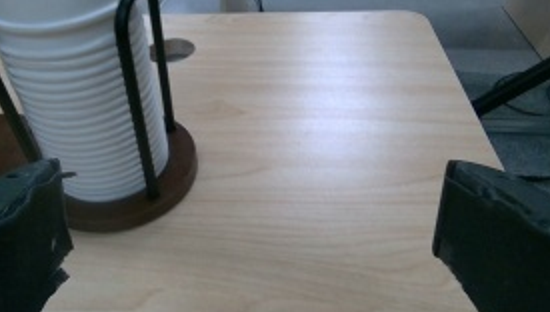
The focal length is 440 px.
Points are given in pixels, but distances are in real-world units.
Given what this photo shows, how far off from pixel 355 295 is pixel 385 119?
152 mm

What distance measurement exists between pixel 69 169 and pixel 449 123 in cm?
25.9

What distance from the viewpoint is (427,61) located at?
396mm

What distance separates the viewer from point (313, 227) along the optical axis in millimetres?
254

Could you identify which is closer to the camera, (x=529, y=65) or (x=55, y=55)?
(x=55, y=55)

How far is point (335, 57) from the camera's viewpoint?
401 millimetres

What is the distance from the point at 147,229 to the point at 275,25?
281 mm

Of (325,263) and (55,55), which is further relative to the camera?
(325,263)

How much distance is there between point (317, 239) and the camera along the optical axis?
0.248m

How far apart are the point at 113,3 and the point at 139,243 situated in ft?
0.427

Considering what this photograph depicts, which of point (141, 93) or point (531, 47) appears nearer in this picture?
point (141, 93)

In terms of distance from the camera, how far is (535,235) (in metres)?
0.073

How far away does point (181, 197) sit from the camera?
10.36 inches

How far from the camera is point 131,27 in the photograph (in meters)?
0.205

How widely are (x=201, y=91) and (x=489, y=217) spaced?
0.990ft

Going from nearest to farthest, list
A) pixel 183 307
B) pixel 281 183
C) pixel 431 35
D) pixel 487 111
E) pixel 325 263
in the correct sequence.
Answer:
pixel 183 307, pixel 325 263, pixel 281 183, pixel 431 35, pixel 487 111

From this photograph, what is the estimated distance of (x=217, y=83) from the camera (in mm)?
369

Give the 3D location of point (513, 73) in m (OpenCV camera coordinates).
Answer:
(0.817, -0.289, 1.634)

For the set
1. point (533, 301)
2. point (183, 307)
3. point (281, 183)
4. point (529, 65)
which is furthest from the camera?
point (529, 65)

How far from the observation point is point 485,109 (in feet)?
4.581

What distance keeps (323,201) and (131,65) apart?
0.456ft

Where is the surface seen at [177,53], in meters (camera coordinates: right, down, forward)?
(-0.095, -0.099, 0.410)

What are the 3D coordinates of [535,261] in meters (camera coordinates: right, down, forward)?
(0.040, 0.016, 0.073)
